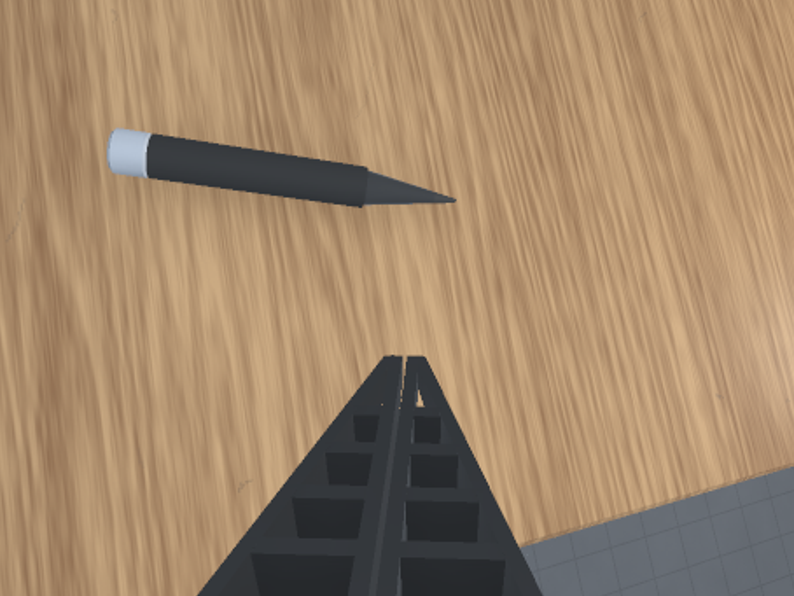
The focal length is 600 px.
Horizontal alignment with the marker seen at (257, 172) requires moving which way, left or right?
Left
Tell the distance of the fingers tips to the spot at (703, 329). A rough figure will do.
0.14 m
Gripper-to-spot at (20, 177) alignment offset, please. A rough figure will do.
Left by 0.12 m, up by 0.03 m
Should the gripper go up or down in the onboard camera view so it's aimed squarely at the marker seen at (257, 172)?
Up
